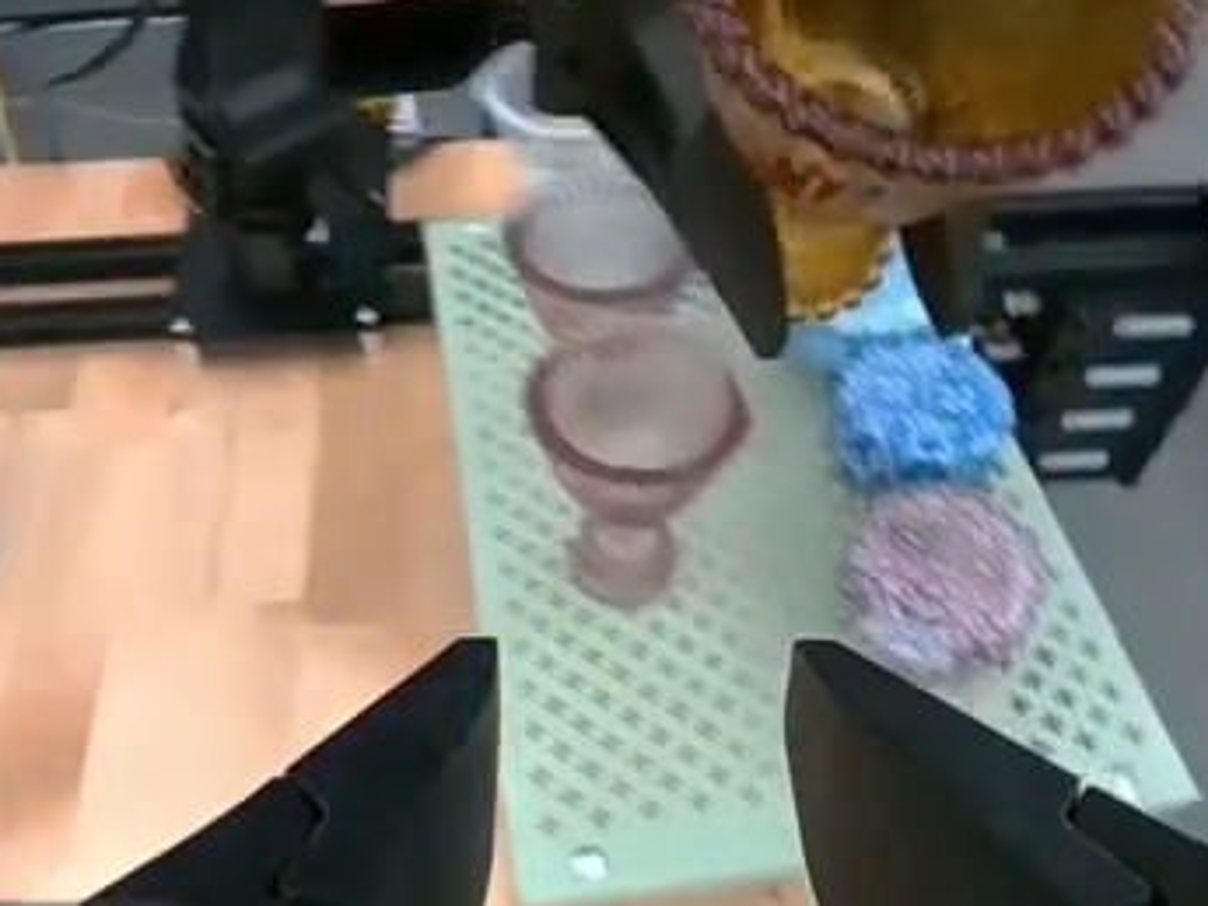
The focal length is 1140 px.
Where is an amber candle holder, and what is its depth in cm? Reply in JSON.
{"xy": [950, 1], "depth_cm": 15.4}
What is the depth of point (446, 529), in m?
0.59
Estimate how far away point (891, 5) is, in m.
0.16
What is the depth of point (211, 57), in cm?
52.6
